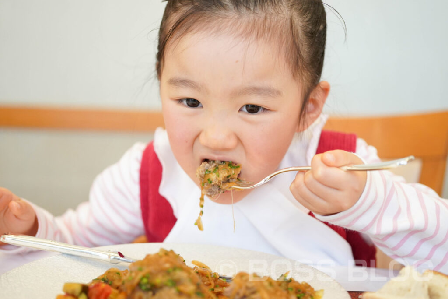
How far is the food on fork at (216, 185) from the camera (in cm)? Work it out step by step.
Edges: (205, 161), (202, 230)
Real size ≈ 5.6 cm
Size in pixels = √((205 − 202)² + (230 − 161)²) = 69 px
Focal length ≈ 810 px
Distance from the camera = focal length × real size / size in pixels = 810 × 5.6 / 69 = 65.7 cm
